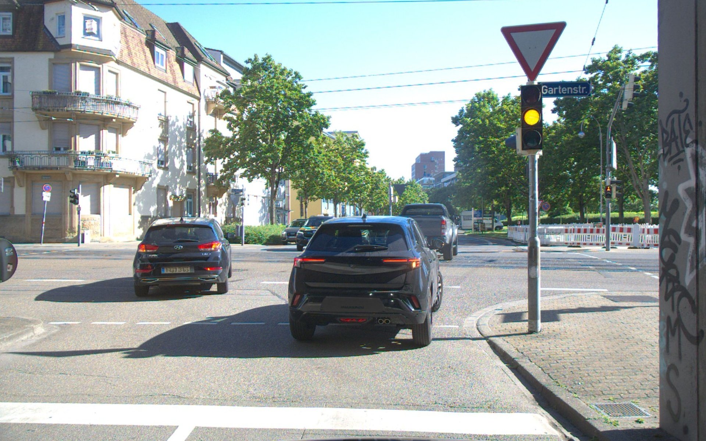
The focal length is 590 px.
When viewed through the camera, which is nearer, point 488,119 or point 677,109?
point 677,109

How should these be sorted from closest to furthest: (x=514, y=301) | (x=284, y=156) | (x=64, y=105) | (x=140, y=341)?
(x=140, y=341) → (x=514, y=301) → (x=64, y=105) → (x=284, y=156)

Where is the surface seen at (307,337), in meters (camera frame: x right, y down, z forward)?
(-0.61, 1.39, 7.15)

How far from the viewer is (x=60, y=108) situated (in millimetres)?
34839

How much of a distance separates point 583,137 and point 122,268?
110 feet

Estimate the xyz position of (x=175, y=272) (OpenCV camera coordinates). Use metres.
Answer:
(-3.40, 0.98, 11.06)

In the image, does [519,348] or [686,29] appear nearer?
[686,29]

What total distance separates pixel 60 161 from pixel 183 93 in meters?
13.2

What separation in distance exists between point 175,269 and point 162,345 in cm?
383

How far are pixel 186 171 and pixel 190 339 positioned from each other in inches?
1621

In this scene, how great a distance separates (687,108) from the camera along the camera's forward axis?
4.00 metres

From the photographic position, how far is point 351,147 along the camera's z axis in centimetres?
6568

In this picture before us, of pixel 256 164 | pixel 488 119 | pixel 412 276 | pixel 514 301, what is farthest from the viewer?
pixel 488 119

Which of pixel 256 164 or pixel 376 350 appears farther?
pixel 256 164

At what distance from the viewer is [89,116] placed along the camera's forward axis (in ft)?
117

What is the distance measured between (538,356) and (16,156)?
3659 cm

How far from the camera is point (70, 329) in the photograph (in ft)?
28.2

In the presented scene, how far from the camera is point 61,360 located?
21.9ft

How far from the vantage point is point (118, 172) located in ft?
120

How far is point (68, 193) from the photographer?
35.7 metres

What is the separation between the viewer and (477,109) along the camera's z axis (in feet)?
194

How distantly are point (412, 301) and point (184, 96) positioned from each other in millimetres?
43433

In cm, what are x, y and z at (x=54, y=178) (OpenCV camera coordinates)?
(-1826, -222, 3568)
